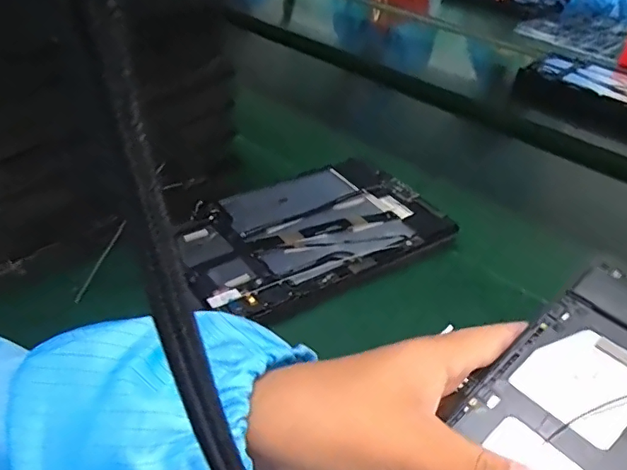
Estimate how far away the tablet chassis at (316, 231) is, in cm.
46.6
